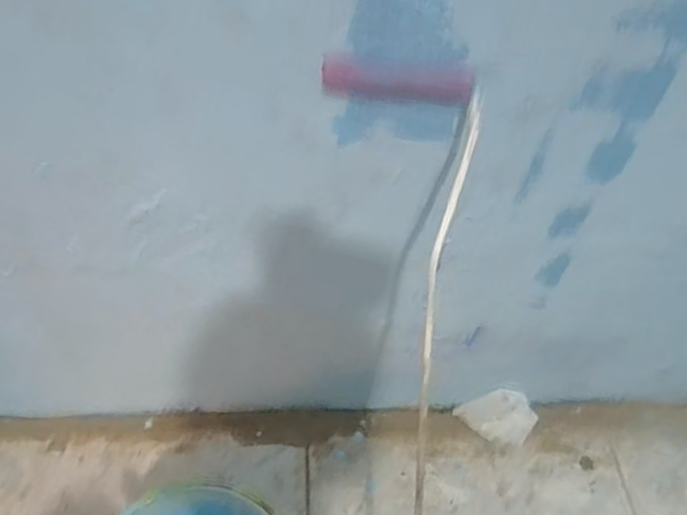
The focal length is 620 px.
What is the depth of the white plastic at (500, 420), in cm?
79.0
